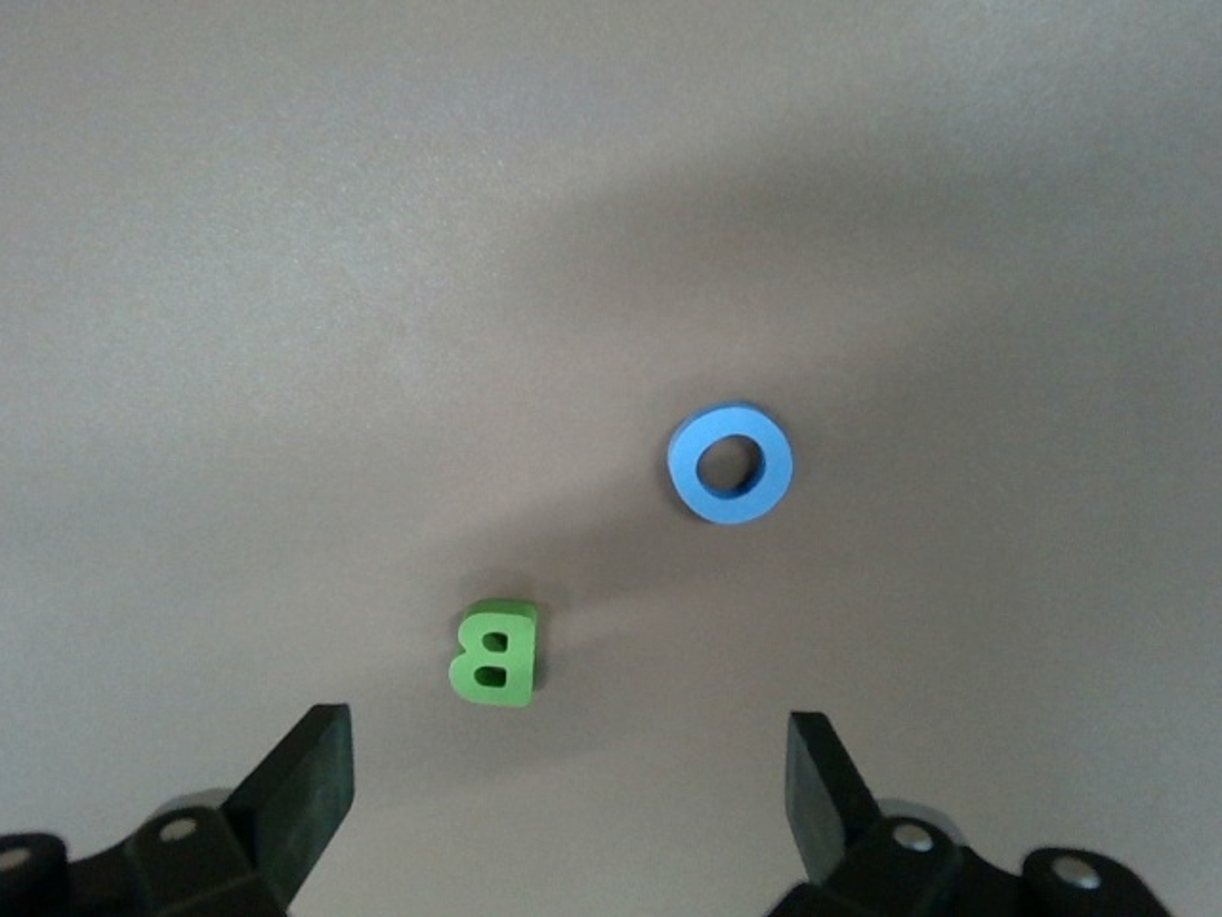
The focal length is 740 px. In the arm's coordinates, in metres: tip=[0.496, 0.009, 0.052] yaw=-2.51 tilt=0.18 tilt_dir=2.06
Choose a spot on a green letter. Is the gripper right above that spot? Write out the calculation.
Green letter: at (493, 663)
Where the gripper would land: (587, 622)
Error right in the picture: about -0.028 m
Error up in the picture: about -0.009 m
Picture right, in the arm's axes = (cos(yaw), sin(yaw)) = (cos(-2.51), sin(-2.51)) = (-0.807, -0.590)
Picture up, in the arm's axes = (-sin(yaw), cos(yaw)) = (0.590, -0.807)
Move = error right * picture right + error up * picture up = -0.028 * (-0.807, -0.590) + (-0.009) * (0.590, -0.807) = (0.017, 0.024) m
Target = tip + move = (0.496, 0.009) + (0.017, 0.024) = (0.513, 0.033) m
Length of the move = sqrt(0.017^2 + 0.024^2) = 0.029 m
Lined up (within 0.02 m)? 0.029 >= 0.02, so no
